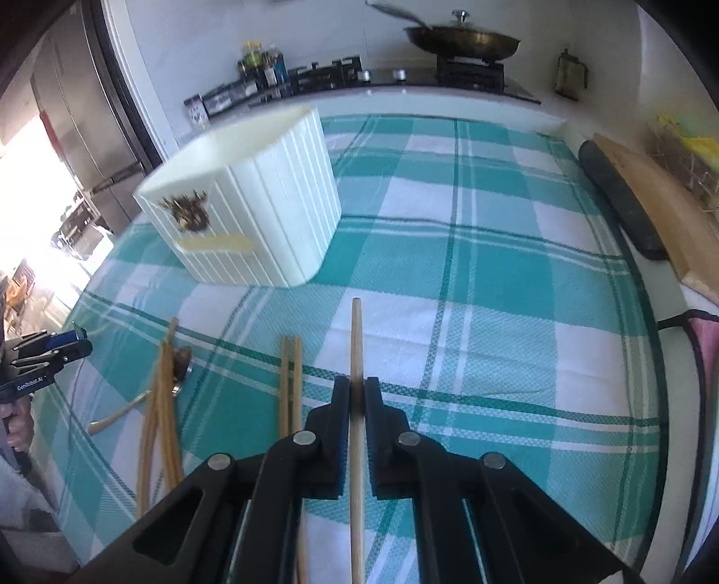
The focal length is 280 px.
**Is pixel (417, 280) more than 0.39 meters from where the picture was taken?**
Nope.

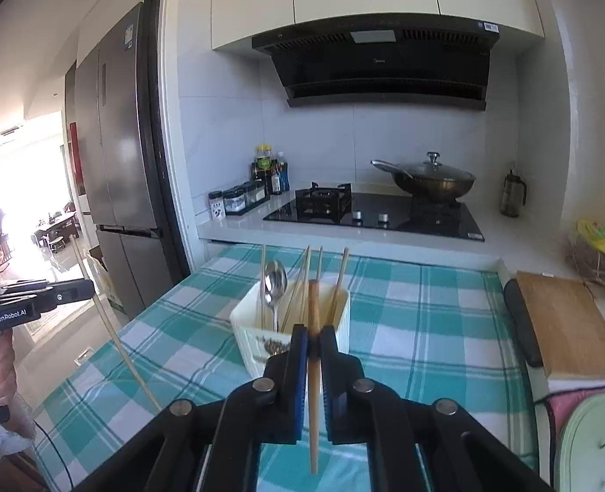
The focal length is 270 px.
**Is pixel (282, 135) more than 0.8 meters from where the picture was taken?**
Yep.

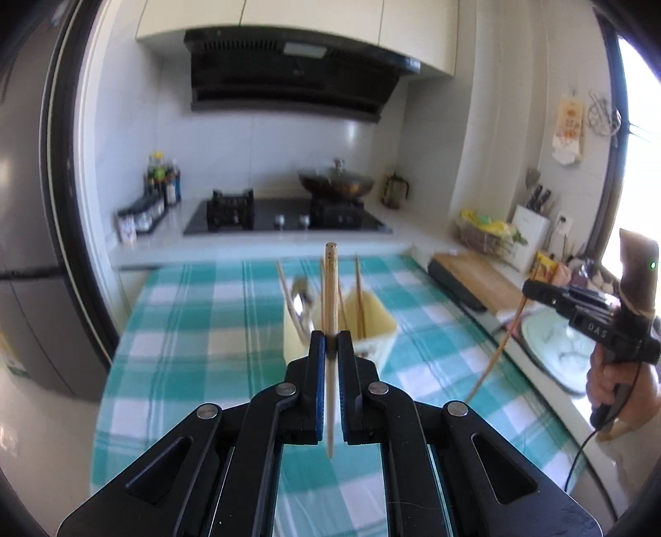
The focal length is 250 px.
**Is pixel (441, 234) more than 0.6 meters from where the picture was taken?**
Yep.

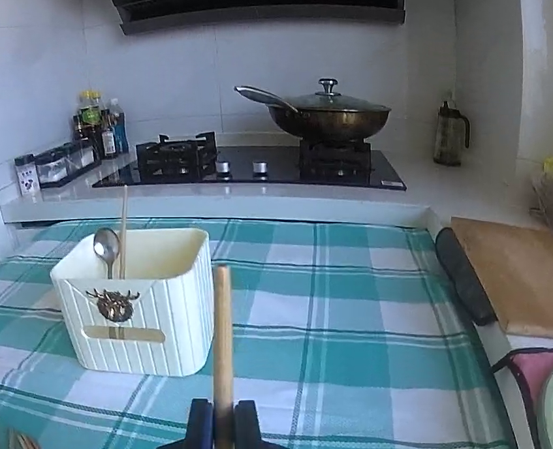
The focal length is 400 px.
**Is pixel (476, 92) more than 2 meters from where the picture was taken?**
Nope.

